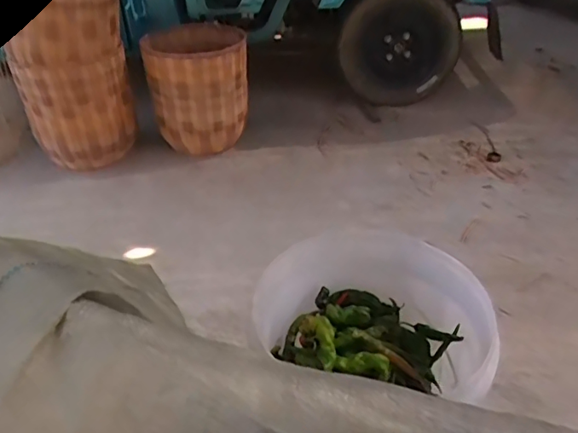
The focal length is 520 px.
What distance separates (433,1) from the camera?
5.940ft

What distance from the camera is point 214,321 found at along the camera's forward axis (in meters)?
1.160

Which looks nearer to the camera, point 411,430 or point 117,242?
point 411,430

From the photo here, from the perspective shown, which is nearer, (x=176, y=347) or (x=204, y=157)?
(x=176, y=347)

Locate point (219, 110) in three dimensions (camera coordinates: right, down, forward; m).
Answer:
(-0.221, -0.338, 1.673)

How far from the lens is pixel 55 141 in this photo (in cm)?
162.0

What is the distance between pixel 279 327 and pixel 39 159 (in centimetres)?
143.1

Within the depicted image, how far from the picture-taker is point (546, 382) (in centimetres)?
105.1

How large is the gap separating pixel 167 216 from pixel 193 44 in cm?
68.8

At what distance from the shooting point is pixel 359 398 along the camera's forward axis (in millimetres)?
404

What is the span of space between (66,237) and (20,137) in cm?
51.4

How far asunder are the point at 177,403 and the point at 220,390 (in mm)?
32

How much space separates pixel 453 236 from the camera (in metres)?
1.548

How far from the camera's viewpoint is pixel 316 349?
0.594 m

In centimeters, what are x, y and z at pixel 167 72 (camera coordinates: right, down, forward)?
(-36.2, -43.1, 156.6)

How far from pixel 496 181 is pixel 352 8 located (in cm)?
77.7

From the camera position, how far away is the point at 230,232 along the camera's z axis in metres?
1.485

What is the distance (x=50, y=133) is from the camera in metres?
1.607

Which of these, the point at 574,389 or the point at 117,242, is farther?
the point at 117,242

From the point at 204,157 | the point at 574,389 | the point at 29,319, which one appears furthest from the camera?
the point at 204,157

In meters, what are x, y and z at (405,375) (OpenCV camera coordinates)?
(0.141, 0.192, 0.635)

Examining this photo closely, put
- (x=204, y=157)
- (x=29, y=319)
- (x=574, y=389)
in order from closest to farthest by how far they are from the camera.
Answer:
1. (x=29, y=319)
2. (x=574, y=389)
3. (x=204, y=157)

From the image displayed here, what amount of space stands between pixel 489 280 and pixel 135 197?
3.439 feet
